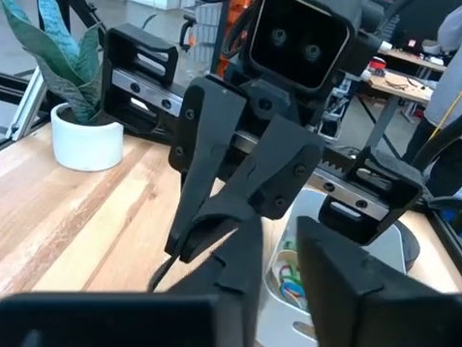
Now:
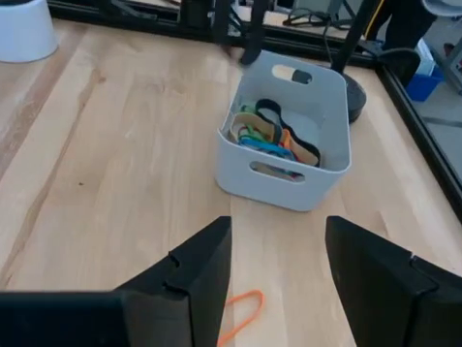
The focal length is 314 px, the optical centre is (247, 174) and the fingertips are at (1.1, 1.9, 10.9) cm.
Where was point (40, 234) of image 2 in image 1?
out of view
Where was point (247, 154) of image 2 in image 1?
[292, 312]
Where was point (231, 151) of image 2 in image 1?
[278, 309]
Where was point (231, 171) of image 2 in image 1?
[274, 329]
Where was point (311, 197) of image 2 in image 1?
out of view
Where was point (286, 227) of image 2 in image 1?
out of view
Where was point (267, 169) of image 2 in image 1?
[311, 330]
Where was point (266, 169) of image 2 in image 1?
[310, 330]
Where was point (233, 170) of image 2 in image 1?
[276, 328]
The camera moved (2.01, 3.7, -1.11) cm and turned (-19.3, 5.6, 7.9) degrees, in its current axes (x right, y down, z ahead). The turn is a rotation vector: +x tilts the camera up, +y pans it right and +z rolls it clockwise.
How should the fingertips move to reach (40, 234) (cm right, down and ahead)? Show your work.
Match in image 1: out of view, so can't triangulate
Depth by eye ≈ 28.5 cm
Right of the camera ≈ -19.1 cm
Down from the camera ≈ 5.4 cm
Offset = (right, down, depth) - fingertips = (-19.1, 5.4, 28.5) - (1.1, 1.9, 10.9) = (-20.2, 3.5, 17.6) cm
Between the fingers? no
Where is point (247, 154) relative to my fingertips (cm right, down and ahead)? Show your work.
Match in image 1: (292, 312)
Lens distortion: small
Without the rotation = (292, 312) rotated by (19.3, -5.6, -7.9) degrees = (268, 193)
Parallax in y = 193 - 154 = 39 px
Pixels from centre = 193 - 174 = 19 px
Depth = (focal length * move down - pixels from centre * move ahead) / parallax = (314 * 3.7 - 19 * (-1.11)) / 39 = (1161.8 - (-21.09)) / 39 = 1182.89 / 39 = 30.3 cm
Right of the camera = (x - centre x) * depth / focal length = (247 - 247) * 30.3 / 314 = 0.0 cm
Down from the camera = (y - centre y) * depth / focal length = (154 - 174) * 30.3 / 314 = -1.9 cm
Offset = (right, down, depth) - fingertips = (0.0, -1.9, 30.3) - (1.1, 1.9, 10.9) = (-1.1, -3.8, 19.4) cm
Between the fingers? no
